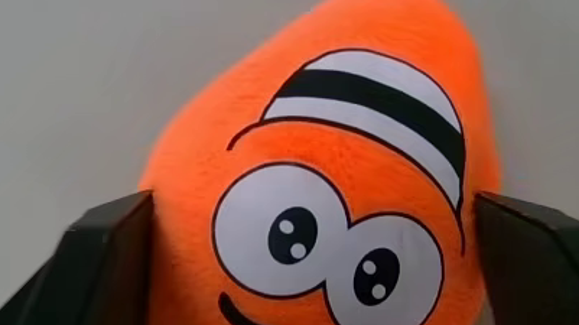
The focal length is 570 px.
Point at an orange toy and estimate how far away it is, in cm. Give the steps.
Position in the image: (314, 181)
Endpoints: (158, 222), (469, 207)
Span in pixels = √((469 − 158)² + (222 − 207)²) = 311 px
Physical span ≈ 5.5 cm
Distance = focal length × physical span / span in pixels = 570 × 5.5 / 311 = 10.1 cm
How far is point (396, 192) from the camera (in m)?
0.094
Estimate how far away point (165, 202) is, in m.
0.098
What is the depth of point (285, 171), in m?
0.093
